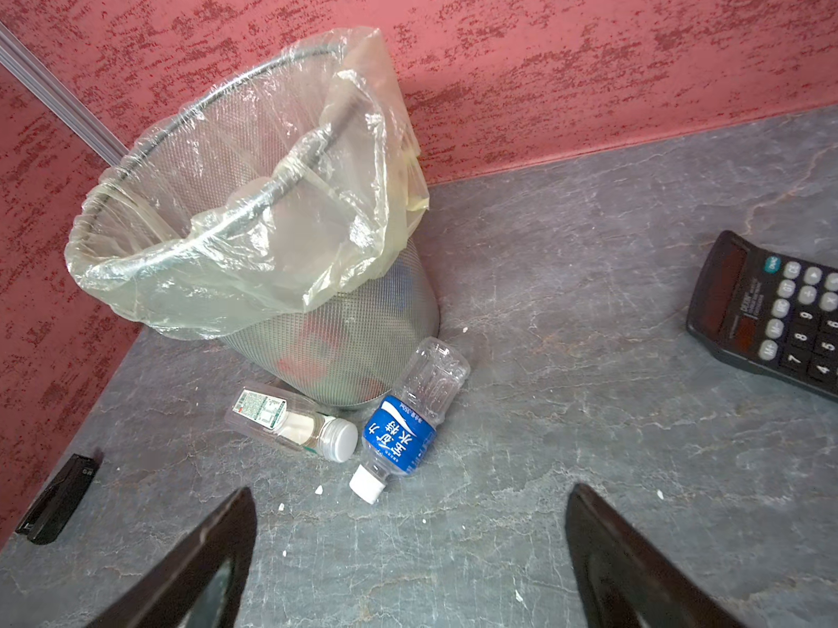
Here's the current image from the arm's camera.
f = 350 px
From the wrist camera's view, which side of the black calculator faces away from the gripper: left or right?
right

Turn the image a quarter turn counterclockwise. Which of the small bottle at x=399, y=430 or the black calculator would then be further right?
the small bottle

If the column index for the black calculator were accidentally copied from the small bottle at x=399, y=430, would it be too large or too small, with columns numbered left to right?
too small

